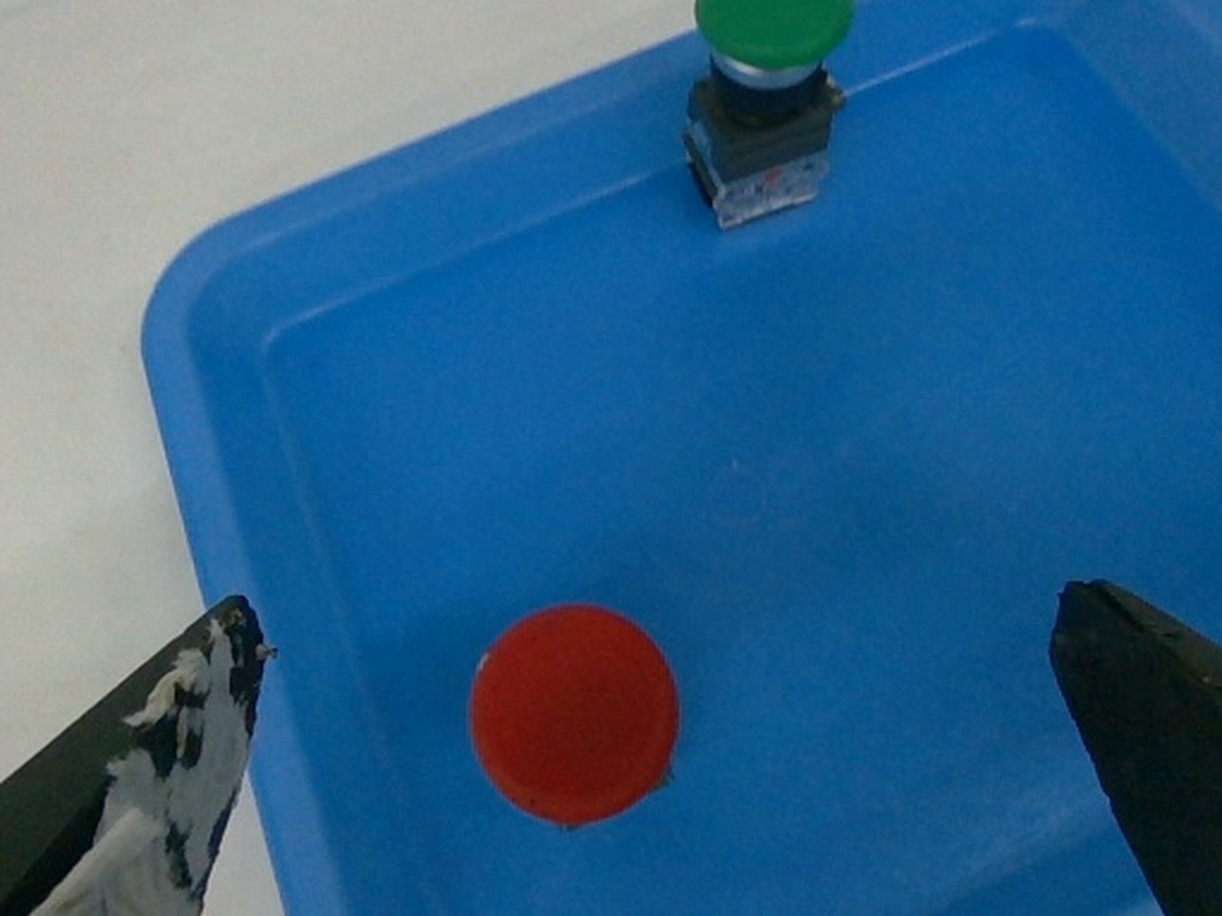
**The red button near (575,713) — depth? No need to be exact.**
Roughly 17 cm from the viewpoint.

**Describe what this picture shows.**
Two push buttons, one red and one green, sit in a blue plastic tray on a pale surface, with two dark gripper fingers reaching in from the lower corners.

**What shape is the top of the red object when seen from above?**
Round, like a circle

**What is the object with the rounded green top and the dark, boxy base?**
It looks like a push button switch with a green mushroom-shaped head.

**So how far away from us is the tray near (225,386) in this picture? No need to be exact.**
Its depth is about 27 cm.

